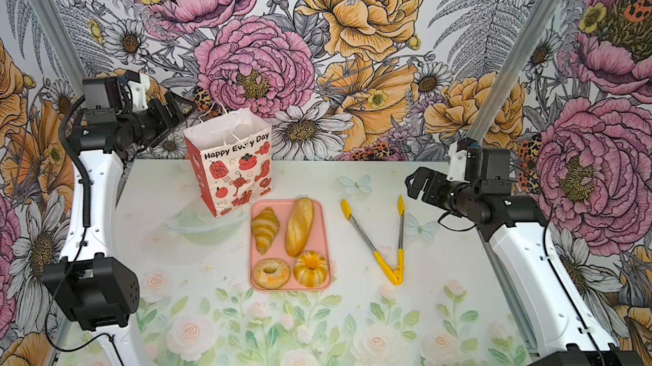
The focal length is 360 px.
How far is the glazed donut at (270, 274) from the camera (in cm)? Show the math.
True span ≈ 9.7 cm
Endpoints: (252, 274), (289, 274)
Span in pixels = 289 - 252 = 37 px
Distance from the camera = focal length · true span / span in pixels = 360 · 9.7 / 37 = 94.4 cm
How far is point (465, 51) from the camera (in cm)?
97.5
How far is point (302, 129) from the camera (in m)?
1.171
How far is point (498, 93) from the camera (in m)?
1.045
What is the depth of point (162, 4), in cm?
87.5
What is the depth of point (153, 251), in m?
1.031
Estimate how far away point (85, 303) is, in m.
0.519
